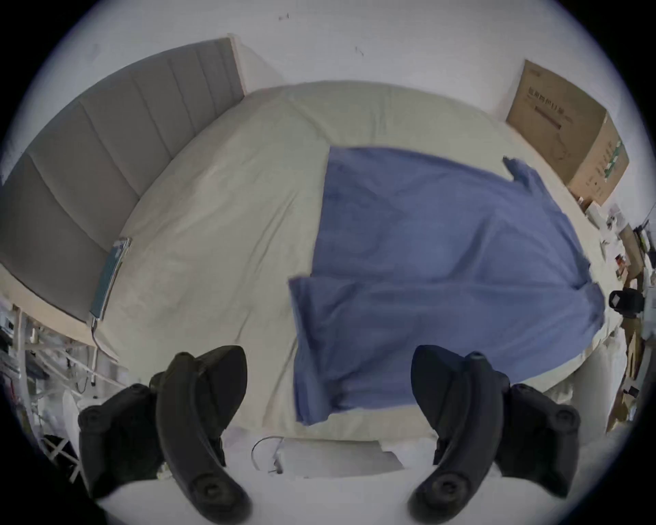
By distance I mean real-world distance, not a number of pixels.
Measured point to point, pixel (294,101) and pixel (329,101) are 4.7 in apart.
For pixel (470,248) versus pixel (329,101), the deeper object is pixel (329,101).
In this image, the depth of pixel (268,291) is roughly 7.5 in.
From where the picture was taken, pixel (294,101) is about 19.3 in away.
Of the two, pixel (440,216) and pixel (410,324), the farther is pixel (440,216).
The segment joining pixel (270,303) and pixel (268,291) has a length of 0.5 in.
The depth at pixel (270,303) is 7.3 in.
